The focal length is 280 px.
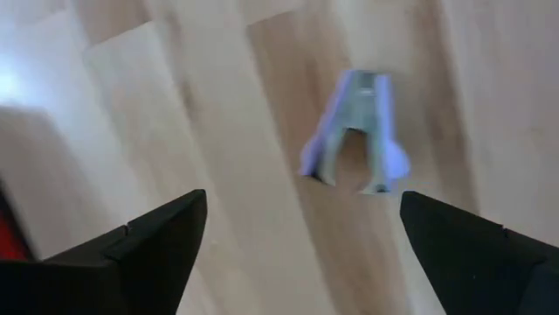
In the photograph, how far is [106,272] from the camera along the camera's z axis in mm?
54

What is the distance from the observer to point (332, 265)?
0.523 ft

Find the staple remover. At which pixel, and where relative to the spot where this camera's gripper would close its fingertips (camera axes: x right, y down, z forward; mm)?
(360, 109), offset (25, -41, 15)

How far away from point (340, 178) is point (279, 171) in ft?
0.10

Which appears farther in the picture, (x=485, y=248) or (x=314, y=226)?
(x=314, y=226)

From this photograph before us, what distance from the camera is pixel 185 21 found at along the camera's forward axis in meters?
0.14

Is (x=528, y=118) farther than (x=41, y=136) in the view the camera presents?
No

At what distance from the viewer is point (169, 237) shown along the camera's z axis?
3.02 inches

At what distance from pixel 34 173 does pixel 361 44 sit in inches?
8.00

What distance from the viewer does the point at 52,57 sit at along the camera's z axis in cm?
15.3

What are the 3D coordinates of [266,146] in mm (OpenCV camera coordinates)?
(-8, -7, 149)

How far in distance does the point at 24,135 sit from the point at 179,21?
11.9 cm

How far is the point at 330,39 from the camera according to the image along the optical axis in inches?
5.23

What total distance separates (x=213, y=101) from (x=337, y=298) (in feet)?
0.43

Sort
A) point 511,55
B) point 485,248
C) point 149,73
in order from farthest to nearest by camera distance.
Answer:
point 149,73, point 511,55, point 485,248

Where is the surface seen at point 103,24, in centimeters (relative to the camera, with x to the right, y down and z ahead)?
(-9.3, -7.0, 14.6)

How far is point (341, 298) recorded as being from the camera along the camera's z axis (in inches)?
6.43

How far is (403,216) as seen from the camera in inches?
4.24
